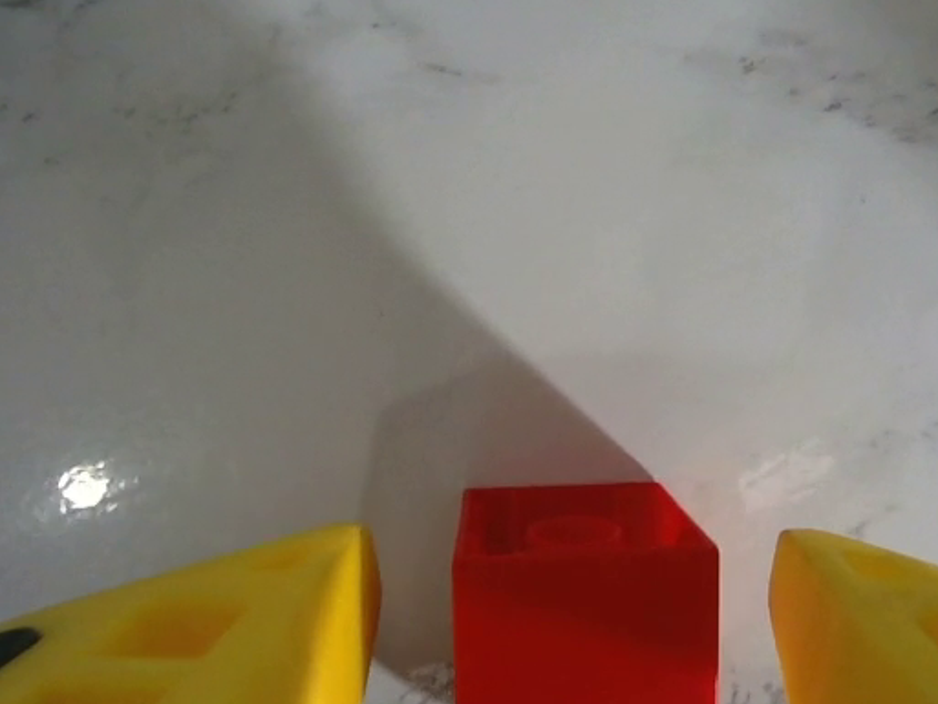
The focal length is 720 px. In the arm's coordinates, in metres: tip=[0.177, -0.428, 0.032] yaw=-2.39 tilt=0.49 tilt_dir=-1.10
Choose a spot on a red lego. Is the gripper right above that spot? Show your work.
Red lego: at (584, 586)
Going straight down, the gripper lands at: (575, 563)
Offset right in the picture ≈ -0.001 m
Offset up in the picture ≈ 0.002 m
Picture right, in the arm's axes = (cos(yaw), sin(yaw)) = (cos(-2.39), sin(-2.39)) = (-0.731, -0.683)
Picture up, in the arm's axes = (-sin(yaw), cos(yaw)) = (0.683, -0.731)
Move = offset right × picture right + offset up × picture up = -0.001 × (-0.731, -0.683) + 0.002 × (0.683, -0.731) = (0.002, -0.001) m
New position = tip + move = (0.177, -0.428) + (0.002, -0.001) = (0.179, -0.429) m
Length of the move = √(0.002² + (-0.001)²) = 0.002 m
Lined up (within 0.02 m)? 0.002 < 0.02, so yes
